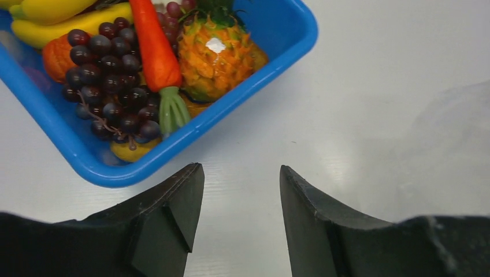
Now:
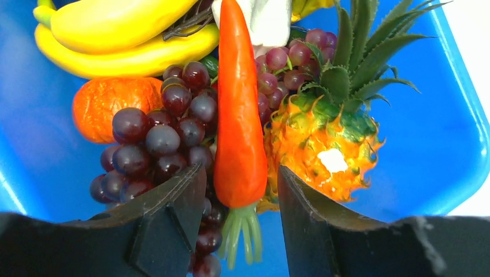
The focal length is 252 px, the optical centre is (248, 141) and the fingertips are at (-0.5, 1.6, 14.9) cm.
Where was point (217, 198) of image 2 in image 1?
[150, 90]
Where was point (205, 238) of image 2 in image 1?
[145, 110]
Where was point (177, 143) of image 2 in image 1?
[110, 44]
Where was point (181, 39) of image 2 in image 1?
[108, 9]
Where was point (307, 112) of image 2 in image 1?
[192, 24]
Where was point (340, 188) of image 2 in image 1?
[227, 63]
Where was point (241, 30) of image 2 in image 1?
out of view
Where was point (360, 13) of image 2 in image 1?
out of view
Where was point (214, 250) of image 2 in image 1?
[152, 119]
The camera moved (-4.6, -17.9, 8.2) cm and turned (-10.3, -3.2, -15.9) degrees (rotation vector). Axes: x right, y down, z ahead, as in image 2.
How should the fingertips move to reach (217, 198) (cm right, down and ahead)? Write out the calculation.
Same point in image 1: (150, 90)
Lens distortion: small
With the camera's turn undone = (150, 90) rotated by (10.3, 3.2, 15.9) degrees = (185, 18)
Disparity in y = 18 - 198 = -180 px
Pixels from centre = 18 - 141 = -123 px
Depth = (focal length * move down - pixels from centre * move ahead) / disparity = (252 * (-17.9) - (-123) * 8.2) / (-180) = (-4510.8 - (-1008.6)) / (-180) = -3502.2 / (-180) = 19.5 cm
Right of the camera = (x - centre x) * depth / focal length = (217 - 248) * 19.5 / 252 = -2.4 cm
Down from the camera = (y - centre y) * depth / focal length = (198 - 141) * 19.5 / 252 = 4.4 cm
From the fingertips = (right, down, depth) - fingertips = (-2.4, 4.4, 19.5) - (-0.5, 1.6, 14.9) = (-1.9, 2.8, 4.6) cm
Between the fingers? no
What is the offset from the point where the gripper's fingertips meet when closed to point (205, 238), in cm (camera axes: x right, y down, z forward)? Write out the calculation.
Same point in image 1: (145, 110)
Lens distortion: small
With the camera's turn undone = (145, 110) rotated by (10.3, 3.2, 15.9) degrees = (175, 38)
Disparity in y = 38 - 238 = -200 px
Pixels from centre = 38 - 141 = -103 px
Depth = (focal length * move down - pixels from centre * move ahead) / disparity = (252 * (-17.9) - (-103) * 8.2) / (-200) = (-4510.8 - (-844.6)) / (-200) = -3666.2 / (-200) = 18.3 cm
Right of the camera = (x - centre x) * depth / focal length = (205 - 248) * 18.3 / 252 = -3.1 cm
Down from the camera = (y - centre y) * depth / focal length = (238 - 141) * 18.3 / 252 = 7.0 cm
From the fingertips = (right, down, depth) - fingertips = (-3.1, 7.0, 18.3) - (-0.5, 1.6, 14.9) = (-2.6, 5.4, 3.4) cm
Between the fingers? no
